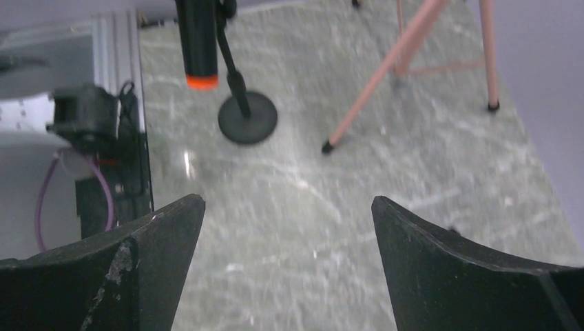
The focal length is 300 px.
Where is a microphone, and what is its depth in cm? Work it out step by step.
Location: (201, 58)
Opposite edges: (181, 45), (215, 44)
Size in pixels = √((215 − 181)² + (45 − 44)²) = 34 px
Real size ≈ 3.2 cm
Distance = focal length × real size ÷ size in pixels = 300 × 3.2 ÷ 34 = 28.2 cm
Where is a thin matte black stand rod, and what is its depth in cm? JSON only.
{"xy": [236, 82], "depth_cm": 43.7}
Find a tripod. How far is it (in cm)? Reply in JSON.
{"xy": [248, 113], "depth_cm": 53.1}
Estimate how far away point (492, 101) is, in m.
0.549
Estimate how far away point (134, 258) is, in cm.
9.0
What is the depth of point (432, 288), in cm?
8.2
